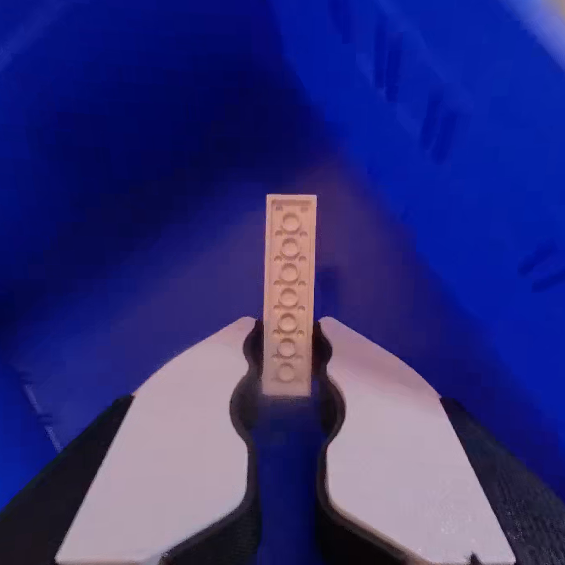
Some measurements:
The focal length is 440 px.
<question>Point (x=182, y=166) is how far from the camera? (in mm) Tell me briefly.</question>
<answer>Roughly 210 mm from the viewpoint.</answer>
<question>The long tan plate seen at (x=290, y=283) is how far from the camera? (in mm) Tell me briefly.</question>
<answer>Roughly 133 mm from the viewpoint.</answer>
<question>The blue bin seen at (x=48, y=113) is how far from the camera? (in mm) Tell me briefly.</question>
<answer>Roughly 163 mm from the viewpoint.</answer>
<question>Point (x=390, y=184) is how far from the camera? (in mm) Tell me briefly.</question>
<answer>Roughly 174 mm from the viewpoint.</answer>
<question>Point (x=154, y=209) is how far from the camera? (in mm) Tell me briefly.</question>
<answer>Roughly 209 mm from the viewpoint.</answer>
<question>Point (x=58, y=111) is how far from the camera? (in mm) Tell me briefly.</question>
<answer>Roughly 165 mm from the viewpoint.</answer>
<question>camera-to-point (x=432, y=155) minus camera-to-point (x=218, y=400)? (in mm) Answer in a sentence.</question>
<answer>I'd say 44 mm.</answer>
